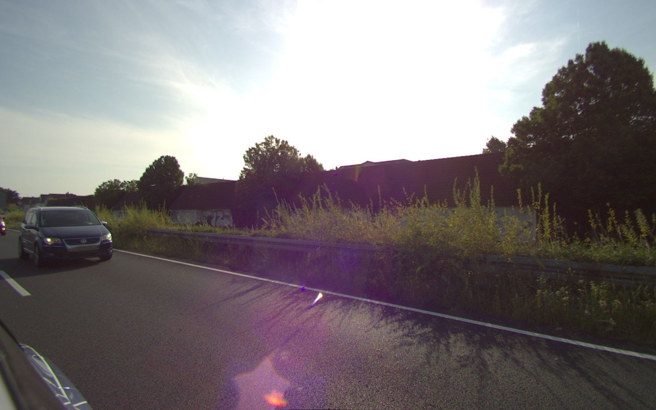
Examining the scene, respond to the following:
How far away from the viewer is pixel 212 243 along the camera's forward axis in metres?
12.0

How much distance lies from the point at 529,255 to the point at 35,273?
34.8 feet

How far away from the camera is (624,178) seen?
17066mm

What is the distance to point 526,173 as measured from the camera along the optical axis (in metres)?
19.9

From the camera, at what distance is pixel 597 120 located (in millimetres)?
17197

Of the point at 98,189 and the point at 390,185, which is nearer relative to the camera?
the point at 390,185

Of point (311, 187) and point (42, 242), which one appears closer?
point (42, 242)

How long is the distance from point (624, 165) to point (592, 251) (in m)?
16.6

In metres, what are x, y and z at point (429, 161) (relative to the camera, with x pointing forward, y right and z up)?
(29.84, 9.38, 3.63)

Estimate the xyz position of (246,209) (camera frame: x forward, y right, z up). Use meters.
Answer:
(38.20, -8.56, -0.63)

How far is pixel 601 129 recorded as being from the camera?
17.5 meters

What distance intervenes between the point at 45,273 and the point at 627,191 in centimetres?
2454

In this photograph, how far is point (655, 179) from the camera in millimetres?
17071

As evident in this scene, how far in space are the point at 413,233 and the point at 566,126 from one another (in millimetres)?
17216

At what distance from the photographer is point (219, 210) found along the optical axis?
4754 cm

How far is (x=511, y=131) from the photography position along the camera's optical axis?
70.7 feet

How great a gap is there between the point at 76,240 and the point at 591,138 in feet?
74.0

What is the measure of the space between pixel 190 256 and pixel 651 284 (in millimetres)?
10728

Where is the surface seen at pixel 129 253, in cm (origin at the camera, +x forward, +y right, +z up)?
(1191, -676, -169)

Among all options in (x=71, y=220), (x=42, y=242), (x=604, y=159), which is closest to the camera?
(x=42, y=242)

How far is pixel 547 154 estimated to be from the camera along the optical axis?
781 inches

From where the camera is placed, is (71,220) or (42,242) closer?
(42,242)

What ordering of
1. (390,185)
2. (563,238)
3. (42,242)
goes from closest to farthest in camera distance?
(563,238) → (42,242) → (390,185)
